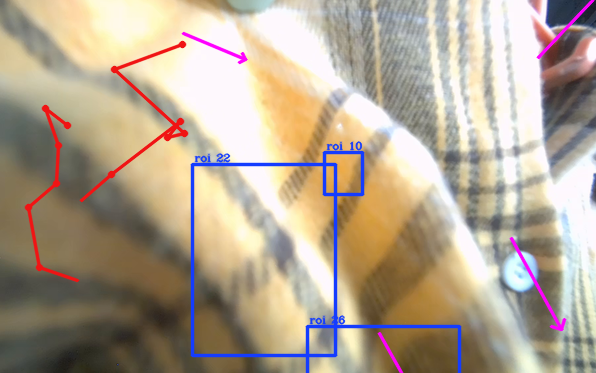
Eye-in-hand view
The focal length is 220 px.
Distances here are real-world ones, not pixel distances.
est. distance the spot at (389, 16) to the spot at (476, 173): 58 mm.
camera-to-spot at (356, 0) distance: 74 mm.
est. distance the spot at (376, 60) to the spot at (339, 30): 16 mm.
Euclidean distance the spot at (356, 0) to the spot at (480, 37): 42 mm.
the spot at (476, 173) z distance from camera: 81 mm.
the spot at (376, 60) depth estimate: 78 mm.
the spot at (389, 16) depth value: 68 mm.
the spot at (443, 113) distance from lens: 76 mm.
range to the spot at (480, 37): 74 mm.
